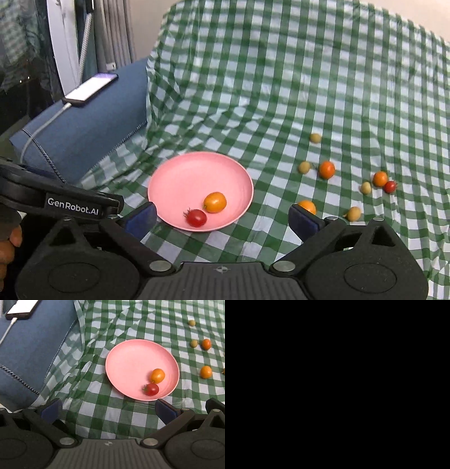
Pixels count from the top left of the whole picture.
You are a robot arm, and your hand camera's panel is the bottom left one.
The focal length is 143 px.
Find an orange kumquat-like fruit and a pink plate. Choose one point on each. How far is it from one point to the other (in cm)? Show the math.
Orange kumquat-like fruit: at (158, 375), depth ≈ 33.2 cm
Pink plate: at (128, 360), depth ≈ 39.6 cm
Difference across the image ≈ 7.5 cm
Depth difference = 39.6 - 33.2 = 6.4 cm
Distance = √(difference across the image² + depth difference²) = √(7.5² + 6.4²) = 9.9 cm
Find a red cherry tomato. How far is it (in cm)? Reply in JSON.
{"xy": [151, 389], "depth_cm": 31.9}
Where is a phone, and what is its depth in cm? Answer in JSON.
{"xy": [27, 303], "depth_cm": 30.2}
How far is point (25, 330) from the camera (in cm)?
26.9
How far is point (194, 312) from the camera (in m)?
0.537
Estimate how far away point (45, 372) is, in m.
0.312
